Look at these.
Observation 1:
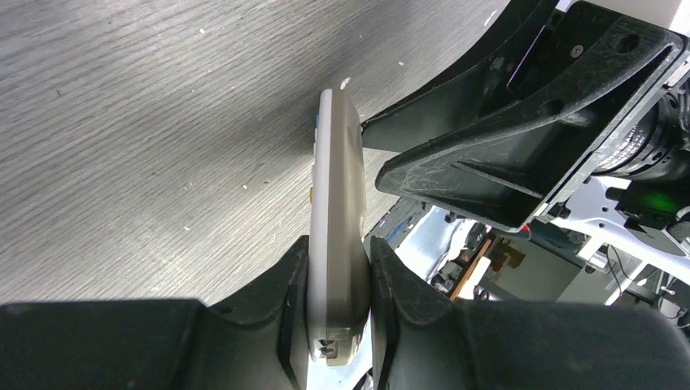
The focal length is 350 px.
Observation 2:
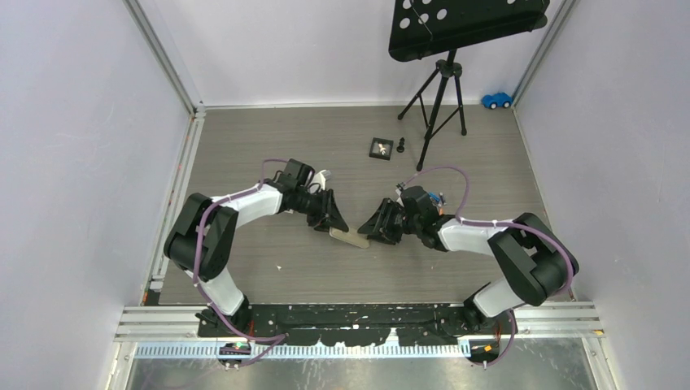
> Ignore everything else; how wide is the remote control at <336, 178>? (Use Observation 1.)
around 1.8 centimetres
